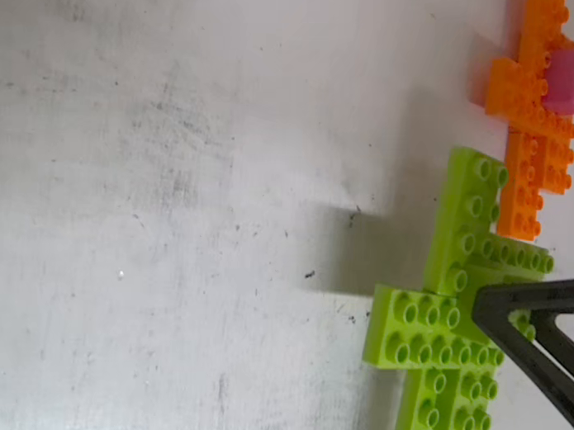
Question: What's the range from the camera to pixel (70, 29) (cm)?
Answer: 17.8 centimeters

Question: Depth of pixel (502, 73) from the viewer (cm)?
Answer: 33.0 centimeters

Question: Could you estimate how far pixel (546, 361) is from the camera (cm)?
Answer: 24.0 centimeters

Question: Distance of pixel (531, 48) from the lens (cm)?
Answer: 34.8 centimeters

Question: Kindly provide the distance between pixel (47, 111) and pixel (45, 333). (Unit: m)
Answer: 0.070 meters

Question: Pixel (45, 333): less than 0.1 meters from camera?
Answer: no

